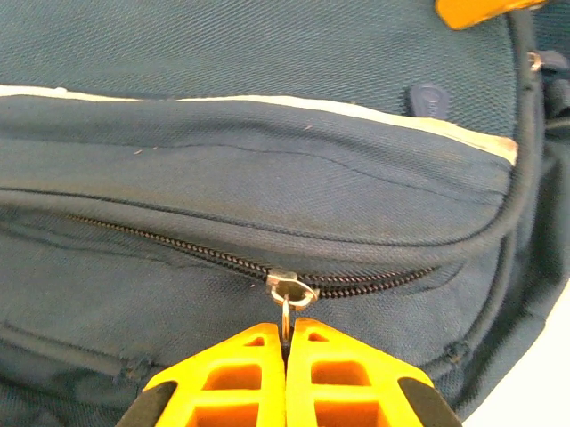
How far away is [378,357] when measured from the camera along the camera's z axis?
0.070 m

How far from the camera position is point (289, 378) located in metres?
0.064

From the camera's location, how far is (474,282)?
0.402ft

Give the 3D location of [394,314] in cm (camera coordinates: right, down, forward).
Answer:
(3.7, 3.3, 11.5)

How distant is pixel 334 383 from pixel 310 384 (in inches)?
0.58

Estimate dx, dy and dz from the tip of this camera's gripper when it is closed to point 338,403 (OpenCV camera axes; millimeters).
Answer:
(8, -2, -34)

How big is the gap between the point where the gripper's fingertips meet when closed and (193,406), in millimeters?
39

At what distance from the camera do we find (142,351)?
0.365 ft

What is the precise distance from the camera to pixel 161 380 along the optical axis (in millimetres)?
65

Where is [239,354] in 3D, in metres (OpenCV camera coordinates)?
(-0.009, 0.030, 0.073)

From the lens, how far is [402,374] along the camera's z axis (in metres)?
0.064

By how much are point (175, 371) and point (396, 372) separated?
0.042m

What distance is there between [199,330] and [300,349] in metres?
0.051

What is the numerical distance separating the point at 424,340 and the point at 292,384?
72 mm

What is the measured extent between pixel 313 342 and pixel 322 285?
2.7 cm

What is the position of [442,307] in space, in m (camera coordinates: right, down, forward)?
(0.055, 0.032, 0.118)

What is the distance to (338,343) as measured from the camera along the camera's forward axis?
0.078 meters

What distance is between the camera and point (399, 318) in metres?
0.115

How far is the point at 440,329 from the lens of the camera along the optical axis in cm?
11.7

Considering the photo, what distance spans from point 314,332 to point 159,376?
0.036 m
